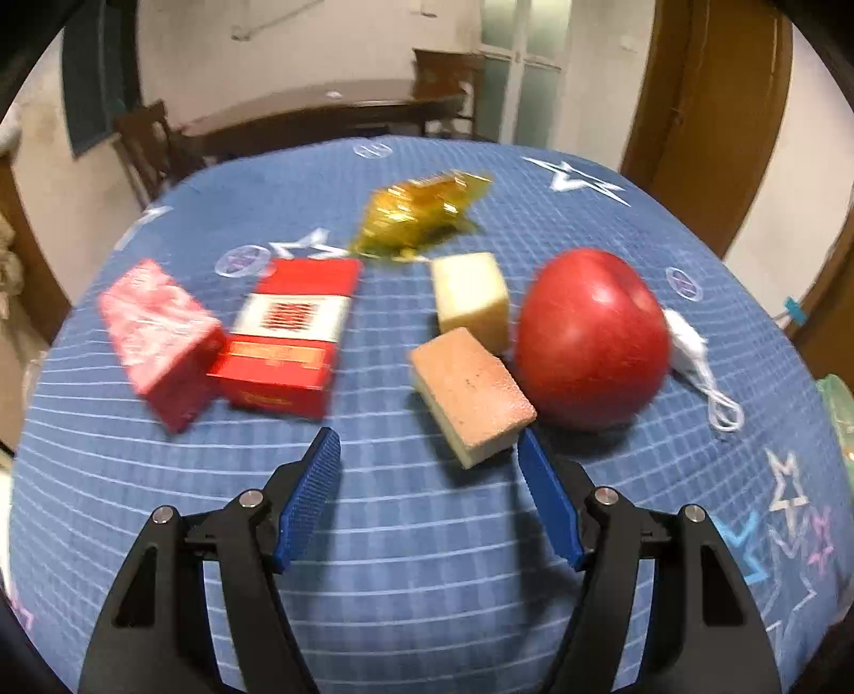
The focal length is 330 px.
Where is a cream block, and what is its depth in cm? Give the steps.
Pixel: (473, 299)
Endpoints: (436, 311), (510, 300)
Size in the image = √((510 - 436)² + (311 - 300)²) = 75 px
True size ≈ 3.1 cm
Depth = focal length × true size / size in the image = 330 × 3.1 / 75 = 13.6 cm
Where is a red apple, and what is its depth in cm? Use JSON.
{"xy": [593, 337], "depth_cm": 10.1}
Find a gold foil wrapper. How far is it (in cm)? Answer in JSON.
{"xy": [422, 214], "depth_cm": 19.7}
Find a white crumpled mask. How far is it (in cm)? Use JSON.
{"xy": [694, 353], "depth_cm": 14.7}
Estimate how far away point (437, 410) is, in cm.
11.8
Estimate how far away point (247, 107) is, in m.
0.809
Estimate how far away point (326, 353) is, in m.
0.128
